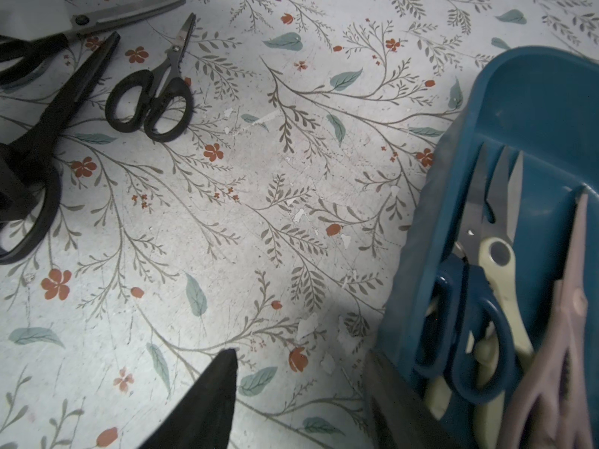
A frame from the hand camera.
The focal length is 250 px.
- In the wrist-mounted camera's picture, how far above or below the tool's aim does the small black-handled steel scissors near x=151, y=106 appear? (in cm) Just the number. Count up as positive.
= +7.4
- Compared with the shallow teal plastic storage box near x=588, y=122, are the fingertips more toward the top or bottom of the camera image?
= bottom
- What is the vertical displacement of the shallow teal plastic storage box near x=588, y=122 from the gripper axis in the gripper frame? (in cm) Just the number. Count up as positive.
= +6.8
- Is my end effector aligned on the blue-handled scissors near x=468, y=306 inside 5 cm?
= no
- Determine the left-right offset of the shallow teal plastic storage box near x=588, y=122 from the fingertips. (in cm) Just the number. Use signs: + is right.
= +18.2
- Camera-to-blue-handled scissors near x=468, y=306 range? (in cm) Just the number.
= 14.3
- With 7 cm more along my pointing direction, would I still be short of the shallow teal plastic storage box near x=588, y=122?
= yes
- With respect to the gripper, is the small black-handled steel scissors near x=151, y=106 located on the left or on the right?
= left
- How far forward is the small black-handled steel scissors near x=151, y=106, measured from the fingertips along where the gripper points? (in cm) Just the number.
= 14.2
